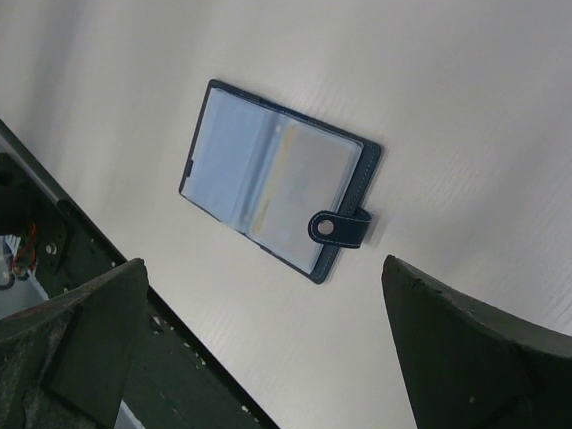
Which is the closer of the two, the surface at (504,296) or the surface at (480,308)? surface at (480,308)
Estimate the true distance between the surface at (480,308) and the surface at (394,197). I need it in centimetres. Roughly is fine. Digits only. 16
For this image, is the surface at (256,143) less than 10 cm away from the camera? No.
I want to know how far the surface at (394,197) is from the camera. I need it in centimetres. Roughly is fine. Digits only. 25
I'm trying to figure out if the surface at (285,243) or the surface at (53,56) is closer to the camera. Which? surface at (285,243)
Where along the depth axis is the surface at (386,428), counting from the camera, in centimetres? Roughly is fine. Digits only. 26
How far is the surface at (53,56) to the surface at (285,243), in centimetres? Roughly is fine. Digits only. 38
